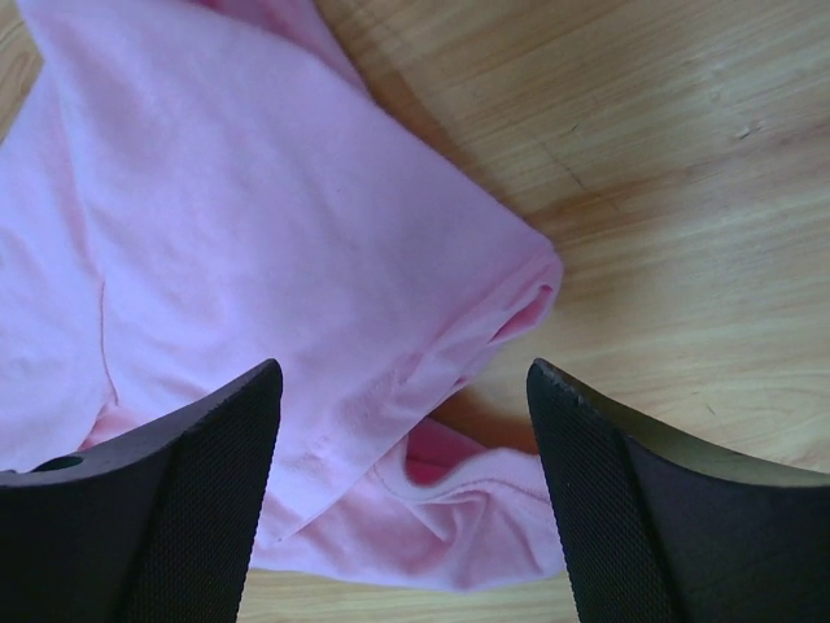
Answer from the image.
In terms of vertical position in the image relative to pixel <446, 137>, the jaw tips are further down.
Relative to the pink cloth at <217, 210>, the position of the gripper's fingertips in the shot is lower.
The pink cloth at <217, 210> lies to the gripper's left.
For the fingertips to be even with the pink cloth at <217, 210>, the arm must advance 5.2 centimetres.
